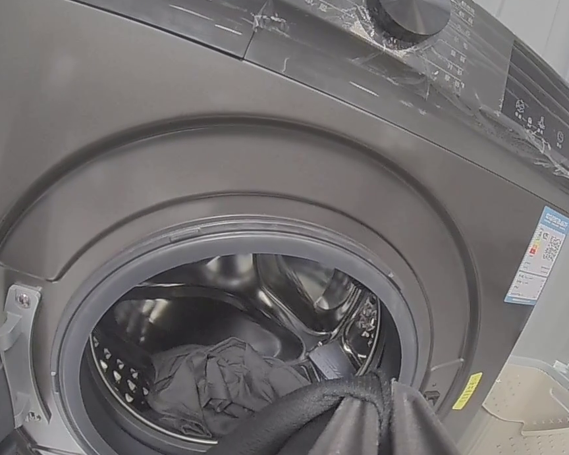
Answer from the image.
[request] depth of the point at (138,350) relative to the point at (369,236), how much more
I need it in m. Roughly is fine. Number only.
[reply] 0.30
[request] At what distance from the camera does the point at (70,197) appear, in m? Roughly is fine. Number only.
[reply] 0.21
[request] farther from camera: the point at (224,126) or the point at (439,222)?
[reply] point at (439,222)
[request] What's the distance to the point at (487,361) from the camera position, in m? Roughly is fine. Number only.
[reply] 0.34
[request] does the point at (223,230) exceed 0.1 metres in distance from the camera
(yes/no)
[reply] yes
